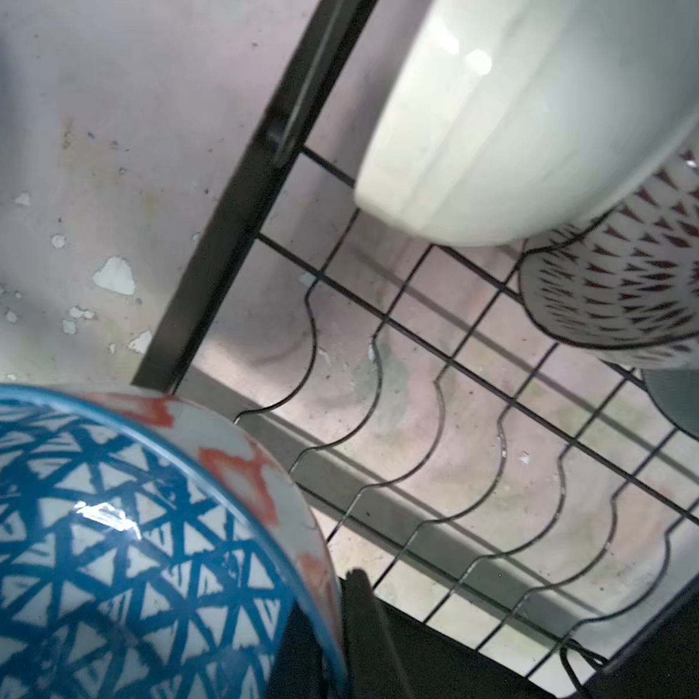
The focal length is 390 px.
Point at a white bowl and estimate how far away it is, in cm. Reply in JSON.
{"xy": [546, 98], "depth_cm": 8.0}
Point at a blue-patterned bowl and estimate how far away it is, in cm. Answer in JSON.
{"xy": [64, 564], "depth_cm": 11.5}
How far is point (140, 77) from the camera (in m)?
0.181
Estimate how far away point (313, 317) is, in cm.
20.1
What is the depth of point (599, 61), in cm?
7.6
